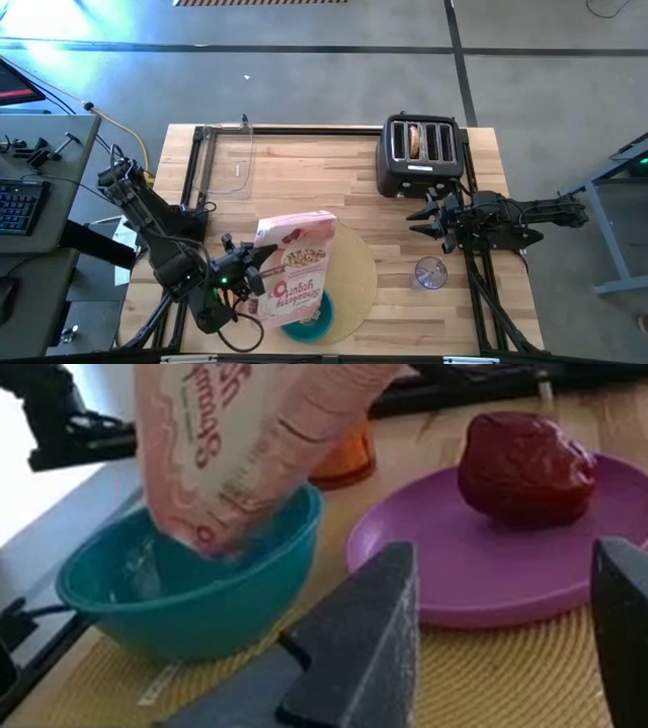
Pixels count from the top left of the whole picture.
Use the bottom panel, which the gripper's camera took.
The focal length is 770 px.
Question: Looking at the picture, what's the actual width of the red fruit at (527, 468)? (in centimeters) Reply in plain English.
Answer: The estimated width of the red fruit at (527, 468) is 8.3 centimeters.

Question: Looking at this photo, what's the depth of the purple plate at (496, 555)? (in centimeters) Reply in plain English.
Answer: The purple plate at (496, 555) has a depth from the camera of 47.0 centimeters.

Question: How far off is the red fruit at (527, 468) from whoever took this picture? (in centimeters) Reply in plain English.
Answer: The distance between the lens and the red fruit at (527, 468) is 46.0 centimeters.

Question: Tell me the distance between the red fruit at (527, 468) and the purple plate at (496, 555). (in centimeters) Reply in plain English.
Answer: Taking depth into account, the red fruit at (527, 468) and the purple plate at (496, 555) are 5.7 centimeters apart.

